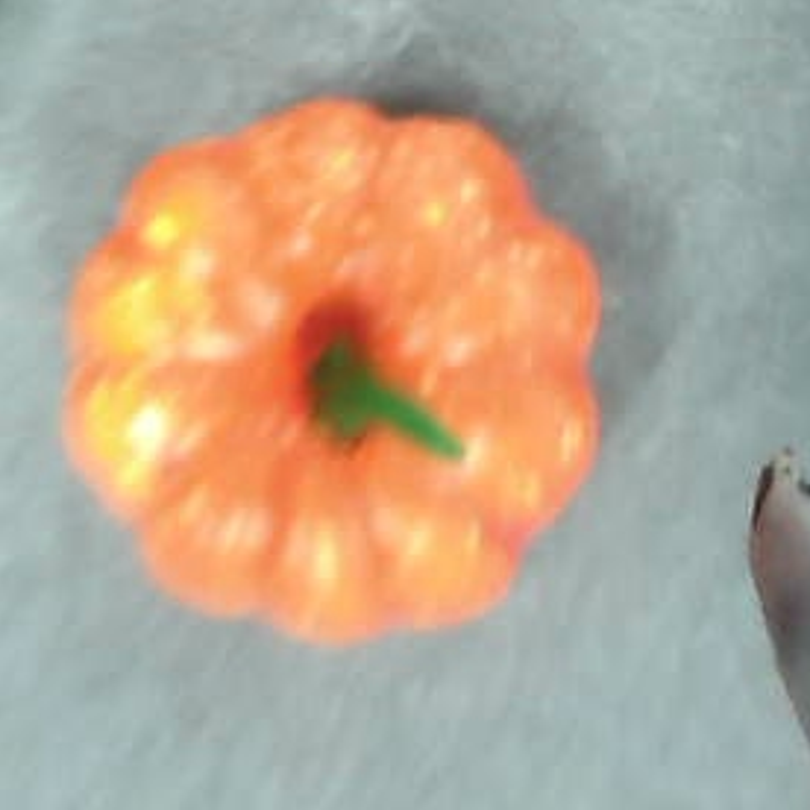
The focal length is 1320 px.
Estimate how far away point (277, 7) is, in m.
0.247
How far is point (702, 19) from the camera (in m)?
0.238
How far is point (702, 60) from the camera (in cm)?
23.7
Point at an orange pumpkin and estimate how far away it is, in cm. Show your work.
Pixel: (336, 412)
Edges: (331, 101), (331, 641)
Size in the image = 641 - 101 = 540 px
Actual size ≈ 7.8 cm
Depth = focal length * actual size / size in the image = 1320 * 7.8 / 540 = 19.1 cm
